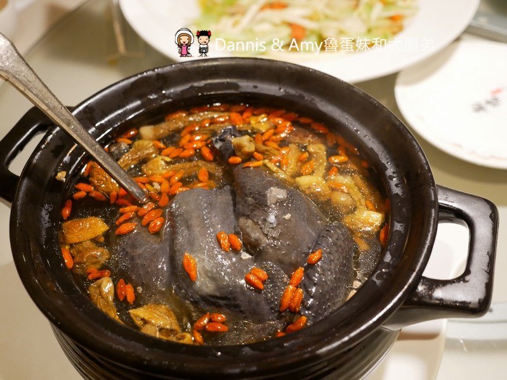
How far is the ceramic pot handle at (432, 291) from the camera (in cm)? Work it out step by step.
Edges: (450, 188), (395, 329)
Actual size: about 8.2 cm
Size in the image = sqrt((450 - 395)^2 + (329 - 188)^2) = 151 px
Focal length: about 620 px
Distance from the camera = focal length * actual size / size in the image = 620 * 8.2 / 151 = 33.7 cm
